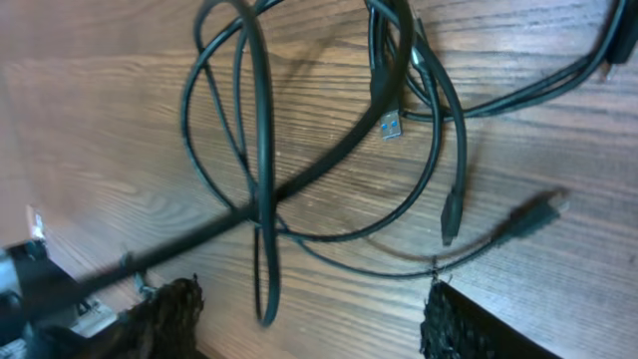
depth check: the point at (410,152) vs the point at (373,333), which is farther
A) the point at (410,152)
B) the point at (373,333)
B) the point at (373,333)

Depth check: which is nearer the camera, the point at (168,203) or the point at (63,54)?
A) the point at (168,203)
B) the point at (63,54)
A) the point at (168,203)

What depth would a depth sensor at the camera report for the point at (89,170)?
A) 19.5 inches
B) 36.8 inches
A) 19.5 inches

distance from camera to the point at (360,245)?
A) 9.4 inches
B) 4.8 inches
A) 9.4 inches

What's the depth of the point at (580,105) in this frame?
A) 54.9 inches
B) 12.4 inches
C) 5.9 inches
D) 26.1 inches
C) 5.9 inches

Checking: how far is the point at (373,333) from the point at (168,203)?
A) 10.7 inches
B) 20.2 inches
C) 38.2 inches
A) 10.7 inches

